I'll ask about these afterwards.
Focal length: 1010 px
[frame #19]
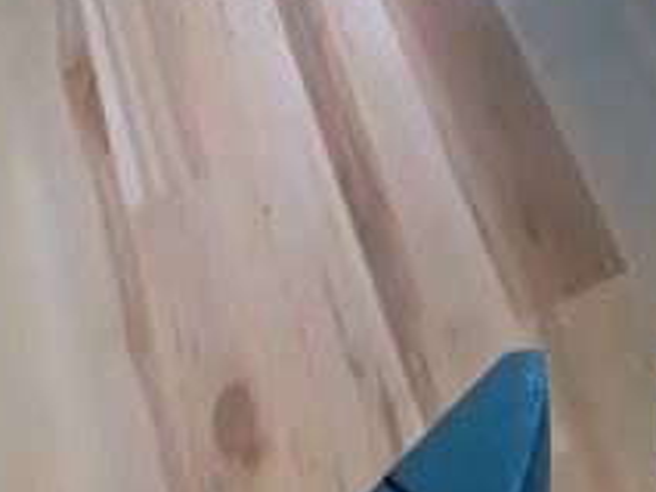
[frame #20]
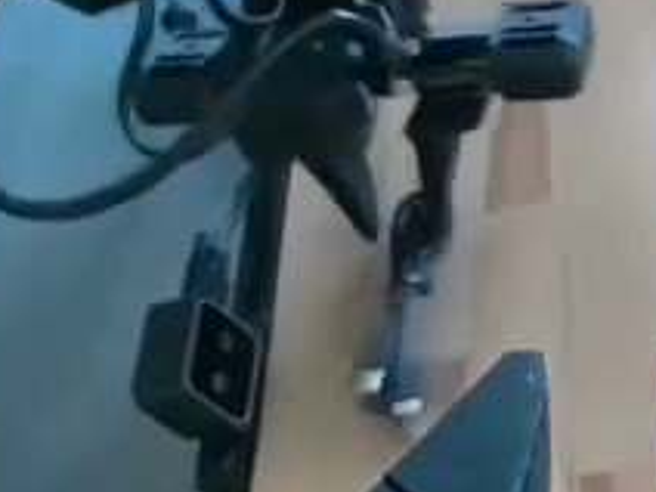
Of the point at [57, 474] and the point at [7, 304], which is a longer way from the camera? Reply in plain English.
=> The point at [7, 304], I'd say.
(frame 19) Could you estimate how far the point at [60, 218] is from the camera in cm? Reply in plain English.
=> That's 45.4 centimetres.
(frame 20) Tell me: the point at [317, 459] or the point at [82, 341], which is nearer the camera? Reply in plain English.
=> The point at [317, 459] is closer.
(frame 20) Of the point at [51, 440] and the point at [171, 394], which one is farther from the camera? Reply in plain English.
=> I'd go with the point at [51, 440].
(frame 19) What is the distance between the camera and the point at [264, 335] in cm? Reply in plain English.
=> That's 39.5 centimetres.
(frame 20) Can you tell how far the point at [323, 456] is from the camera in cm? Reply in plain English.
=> It's about 42.6 centimetres away.
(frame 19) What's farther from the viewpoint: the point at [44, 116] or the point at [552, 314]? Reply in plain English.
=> The point at [44, 116] is the more distant one.
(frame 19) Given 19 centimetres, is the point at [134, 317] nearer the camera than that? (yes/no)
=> no
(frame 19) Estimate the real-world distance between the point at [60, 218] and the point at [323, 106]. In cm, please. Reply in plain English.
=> Looks like 12.3 centimetres.
